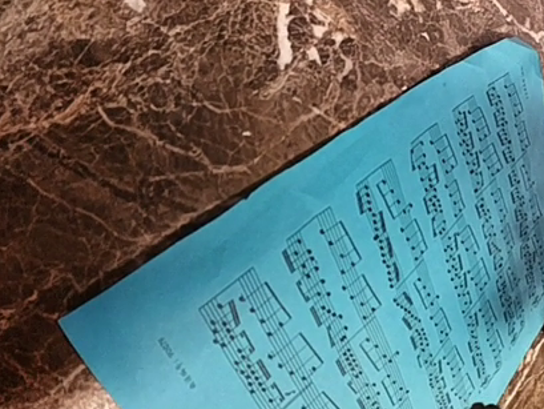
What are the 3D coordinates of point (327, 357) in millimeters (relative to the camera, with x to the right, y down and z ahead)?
(21, 60, 171)

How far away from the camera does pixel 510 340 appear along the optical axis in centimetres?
25.8

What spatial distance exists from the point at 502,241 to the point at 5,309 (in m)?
0.250

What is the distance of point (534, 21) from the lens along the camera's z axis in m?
0.285

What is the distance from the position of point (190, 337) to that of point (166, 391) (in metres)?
0.019

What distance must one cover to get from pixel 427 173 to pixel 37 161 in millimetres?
164

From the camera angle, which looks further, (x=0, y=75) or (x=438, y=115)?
(x=438, y=115)

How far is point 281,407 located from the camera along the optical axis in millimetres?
159

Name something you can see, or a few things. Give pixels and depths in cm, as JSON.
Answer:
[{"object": "blue sheet", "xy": [399, 272], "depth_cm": 19.3}]

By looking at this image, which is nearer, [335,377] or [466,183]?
[335,377]

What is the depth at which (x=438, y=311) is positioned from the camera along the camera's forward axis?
0.696ft

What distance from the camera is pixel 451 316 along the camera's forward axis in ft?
0.721

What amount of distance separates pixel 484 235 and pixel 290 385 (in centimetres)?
14.2

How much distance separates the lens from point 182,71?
136 millimetres

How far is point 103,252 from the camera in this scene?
12.4cm

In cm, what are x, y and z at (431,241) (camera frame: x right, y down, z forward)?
(7.5, 1.8, 20.7)

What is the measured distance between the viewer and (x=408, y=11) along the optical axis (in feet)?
0.647

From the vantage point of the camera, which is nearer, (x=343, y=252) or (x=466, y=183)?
(x=343, y=252)
